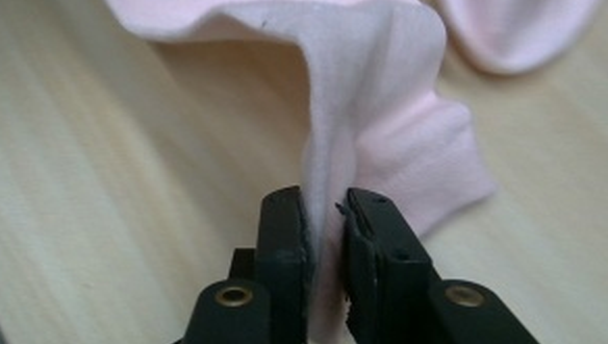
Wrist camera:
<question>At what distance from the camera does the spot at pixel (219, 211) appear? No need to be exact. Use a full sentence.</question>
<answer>The picture puts the spot at pixel (219, 211) at a depth of 14 centimetres.</answer>
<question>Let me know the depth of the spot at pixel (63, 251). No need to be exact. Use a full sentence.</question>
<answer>The distance between the lens and the spot at pixel (63, 251) is 13 centimetres.</answer>
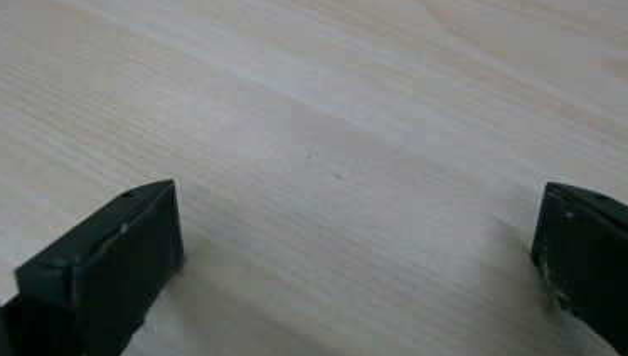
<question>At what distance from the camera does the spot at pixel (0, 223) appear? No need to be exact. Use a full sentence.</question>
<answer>The picture puts the spot at pixel (0, 223) at a depth of 11 centimetres.</answer>
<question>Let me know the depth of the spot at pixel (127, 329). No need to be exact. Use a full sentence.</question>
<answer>The distance between the lens and the spot at pixel (127, 329) is 7 centimetres.</answer>
